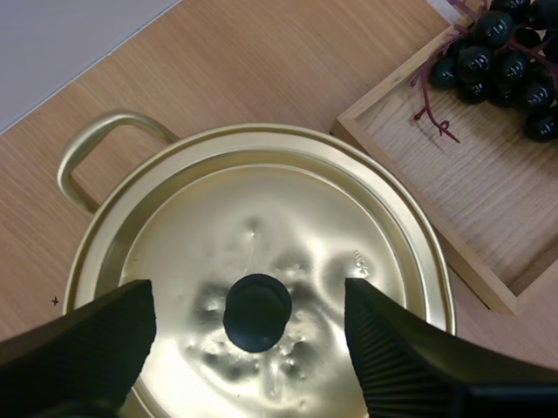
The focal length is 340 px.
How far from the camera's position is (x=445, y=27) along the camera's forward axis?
0.810 ft

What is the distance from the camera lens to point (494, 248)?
0.217 meters

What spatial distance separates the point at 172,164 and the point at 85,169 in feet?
0.368

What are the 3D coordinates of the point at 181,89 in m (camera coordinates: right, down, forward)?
(-0.073, -0.084, 0.238)

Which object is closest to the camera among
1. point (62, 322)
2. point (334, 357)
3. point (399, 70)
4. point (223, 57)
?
point (62, 322)

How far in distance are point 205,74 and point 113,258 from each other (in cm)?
14.8

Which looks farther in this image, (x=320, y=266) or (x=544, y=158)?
(x=544, y=158)

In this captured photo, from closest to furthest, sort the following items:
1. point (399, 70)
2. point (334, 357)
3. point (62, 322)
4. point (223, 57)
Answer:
point (62, 322) → point (334, 357) → point (399, 70) → point (223, 57)

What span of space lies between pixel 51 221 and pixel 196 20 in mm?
174

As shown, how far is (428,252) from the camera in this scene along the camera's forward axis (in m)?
0.153

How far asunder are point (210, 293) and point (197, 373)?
0.034m

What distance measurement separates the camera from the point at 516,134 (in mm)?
228

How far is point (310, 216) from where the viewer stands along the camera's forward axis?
157 millimetres

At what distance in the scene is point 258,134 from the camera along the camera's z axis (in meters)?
0.157

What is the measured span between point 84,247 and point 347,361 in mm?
126

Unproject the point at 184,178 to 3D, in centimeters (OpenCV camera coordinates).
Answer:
(-4.7, -1.4, 15.8)

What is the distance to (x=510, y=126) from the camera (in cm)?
22.8

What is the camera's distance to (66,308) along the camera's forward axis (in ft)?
0.473

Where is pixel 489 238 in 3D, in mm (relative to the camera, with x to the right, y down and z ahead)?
(133, 19, 218)

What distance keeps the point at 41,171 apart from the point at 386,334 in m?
0.248

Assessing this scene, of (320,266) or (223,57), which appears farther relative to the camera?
(223,57)

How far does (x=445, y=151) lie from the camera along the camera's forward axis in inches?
8.88

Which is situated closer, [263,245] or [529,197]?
[263,245]
